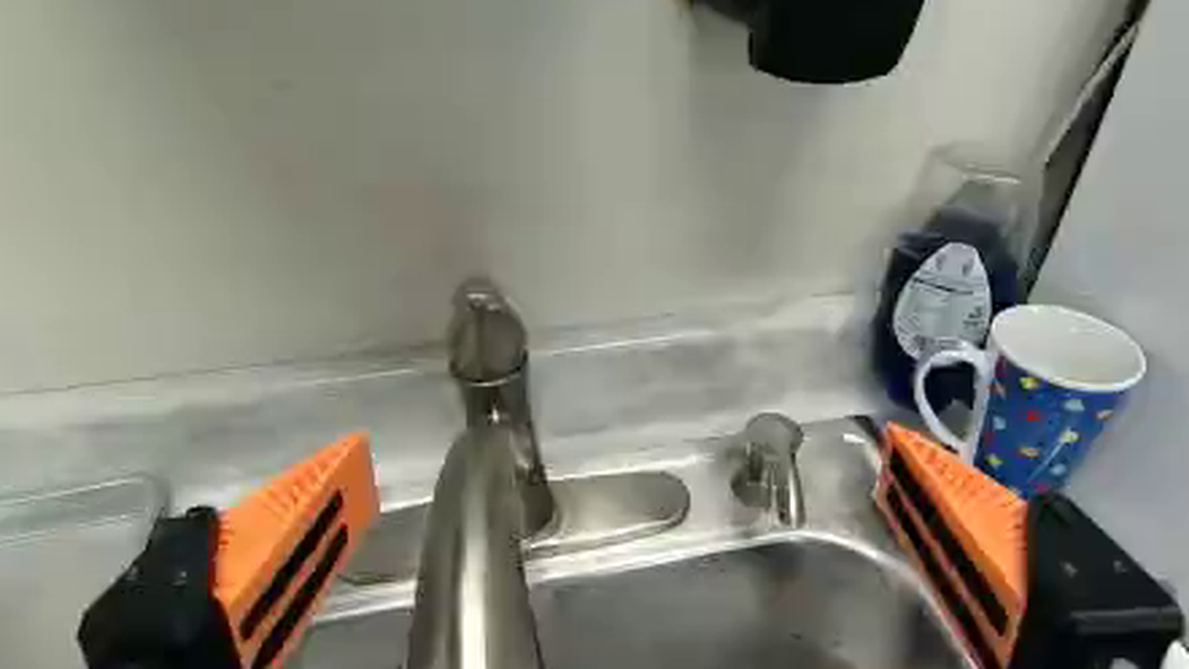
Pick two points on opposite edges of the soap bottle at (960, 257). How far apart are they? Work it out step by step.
Physical size ≈ 20.3 cm
Edge pixels: (902, 407), (995, 168)
Size in the image = √((995 − 902)² + (407 − 168)²) = 256 px
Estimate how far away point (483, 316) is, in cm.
36.2
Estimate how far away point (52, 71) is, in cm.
34.4
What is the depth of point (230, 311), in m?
0.449
